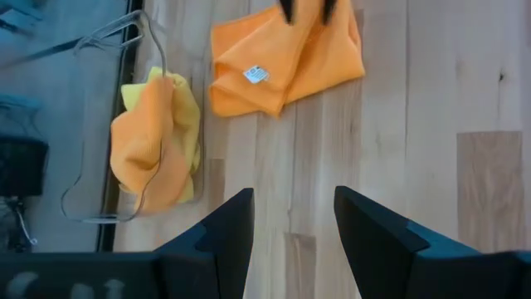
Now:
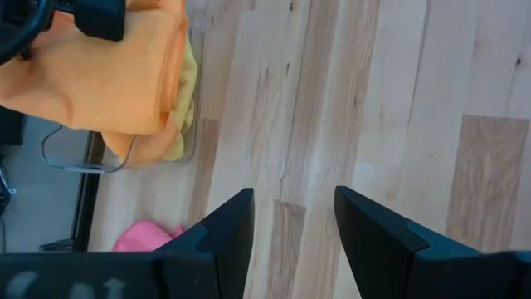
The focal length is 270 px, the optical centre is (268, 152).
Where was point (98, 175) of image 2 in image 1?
[114, 226]
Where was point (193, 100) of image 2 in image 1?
[199, 145]
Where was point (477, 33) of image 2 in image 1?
[457, 55]
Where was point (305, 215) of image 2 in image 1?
[316, 244]
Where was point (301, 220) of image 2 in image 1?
[313, 251]
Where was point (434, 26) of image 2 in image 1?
[416, 52]
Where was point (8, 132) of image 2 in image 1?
[30, 182]
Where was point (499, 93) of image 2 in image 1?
[487, 109]
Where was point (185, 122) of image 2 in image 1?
[193, 165]
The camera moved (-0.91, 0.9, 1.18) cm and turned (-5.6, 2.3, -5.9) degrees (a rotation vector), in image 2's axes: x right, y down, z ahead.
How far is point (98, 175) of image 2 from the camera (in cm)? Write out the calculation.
Match in image 1: (114, 226)
Lens distortion: small
With the camera's turn undone = (114, 226) rotated by (5.6, -2.3, 5.9) degrees = (97, 183)
Shift in y = 183 - 175 = 8 px, too small to triangulate
Depth ~ 44.5 cm
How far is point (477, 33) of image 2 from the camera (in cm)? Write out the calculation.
Match in image 1: (457, 55)
Lens distortion: small
With the camera's turn undone = (457, 55) rotated by (5.6, -2.3, 5.9) degrees = (458, 47)
Shift in x = 458 - 477 = -19 px
Pixels from centre = 458 - 268 = 190 px
Depth = (focal length * move right - pixels from centre * move ahead) / shift = (270 * (-0.91) - 190 * 1.18) / (-19) = (-245.7 - 224.2) / (-19) = -469.9 / (-19) = 24.7 cm
